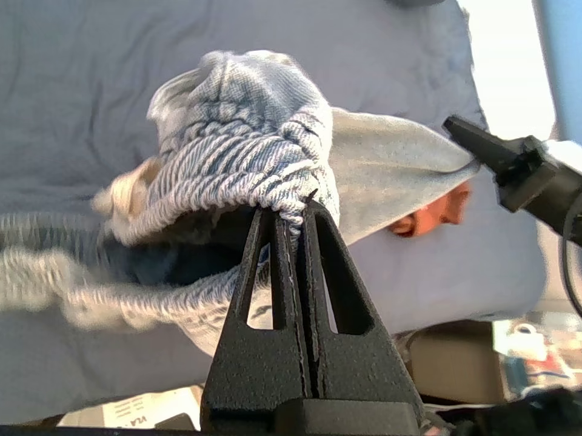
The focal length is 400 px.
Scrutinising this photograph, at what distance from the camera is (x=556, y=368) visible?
1.365 metres

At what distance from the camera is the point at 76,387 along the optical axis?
1.437 feet

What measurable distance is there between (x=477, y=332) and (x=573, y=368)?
1.007ft

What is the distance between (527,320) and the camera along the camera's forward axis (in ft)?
4.620

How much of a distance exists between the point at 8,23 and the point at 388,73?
744 mm

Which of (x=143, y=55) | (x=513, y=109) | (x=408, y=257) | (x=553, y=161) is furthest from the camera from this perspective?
(x=513, y=109)

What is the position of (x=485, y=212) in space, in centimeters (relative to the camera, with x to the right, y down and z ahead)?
(54.0, -1.6, 115.1)

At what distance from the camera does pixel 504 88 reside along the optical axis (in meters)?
1.117

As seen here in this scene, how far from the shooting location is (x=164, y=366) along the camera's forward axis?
0.516 m

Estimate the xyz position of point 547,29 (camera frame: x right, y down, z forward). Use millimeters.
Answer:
(802, -591, 1314)

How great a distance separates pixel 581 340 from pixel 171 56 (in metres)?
1.608

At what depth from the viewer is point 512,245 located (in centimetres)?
125.5

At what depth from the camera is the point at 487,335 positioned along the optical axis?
1.420 m

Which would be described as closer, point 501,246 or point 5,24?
point 5,24

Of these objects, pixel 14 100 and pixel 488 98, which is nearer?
pixel 14 100

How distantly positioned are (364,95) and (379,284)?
0.406 meters

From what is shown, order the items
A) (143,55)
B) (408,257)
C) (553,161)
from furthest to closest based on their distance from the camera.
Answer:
(408,257) > (143,55) > (553,161)

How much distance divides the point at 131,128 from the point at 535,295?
133.7cm

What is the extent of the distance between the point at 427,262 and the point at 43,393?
793 mm

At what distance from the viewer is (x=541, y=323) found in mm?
1437

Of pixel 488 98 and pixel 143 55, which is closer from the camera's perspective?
pixel 143 55

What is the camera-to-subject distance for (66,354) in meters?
0.429

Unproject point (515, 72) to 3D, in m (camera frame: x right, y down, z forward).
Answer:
(0.609, -0.396, 1.133)
